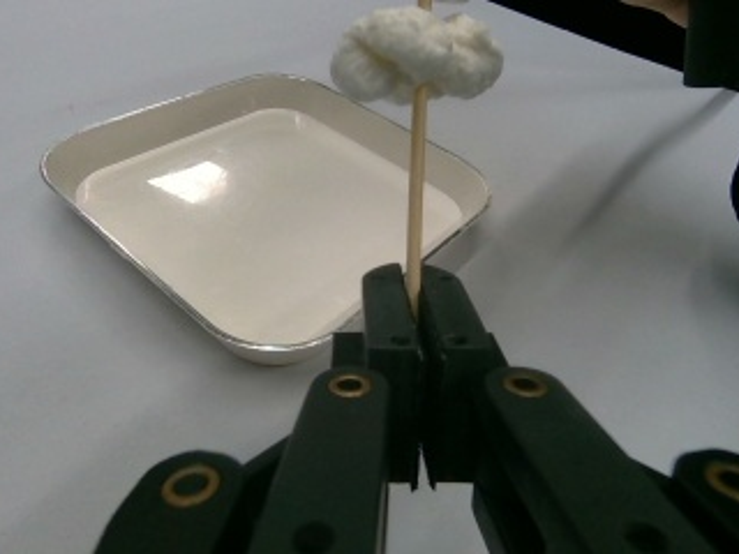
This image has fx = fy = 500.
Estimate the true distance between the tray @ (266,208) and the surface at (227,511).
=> About 17.8 centimeters
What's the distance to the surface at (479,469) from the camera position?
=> About 7.7 centimeters
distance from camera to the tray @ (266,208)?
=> About 21.8 centimeters
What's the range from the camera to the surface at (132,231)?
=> About 19.5 centimeters
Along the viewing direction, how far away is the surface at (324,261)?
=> About 20.1 centimeters
